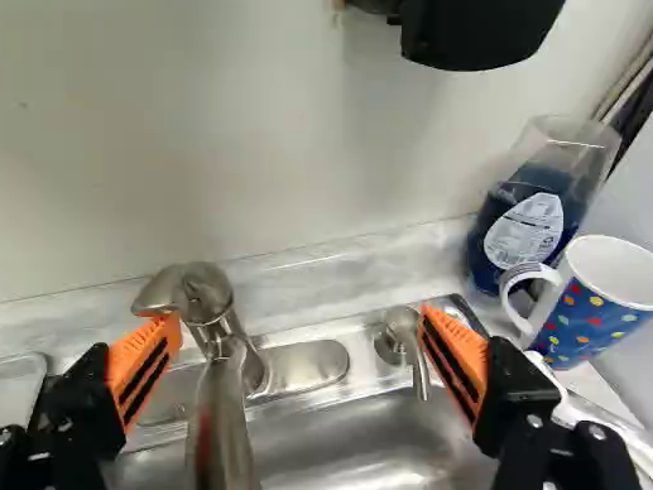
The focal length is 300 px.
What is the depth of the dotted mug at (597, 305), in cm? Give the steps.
Physical span: about 9.5 cm
Edges: (568, 247), (615, 341)
Span in the image = sqrt((615 - 568)^2 + (341 - 247)^2) = 105 px
Distance from the camera = focal length * physical span / span in the image = 300 * 9.5 / 105 = 27.1 cm
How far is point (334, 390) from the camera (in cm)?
34.8
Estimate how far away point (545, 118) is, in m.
0.281
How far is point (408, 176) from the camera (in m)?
0.341
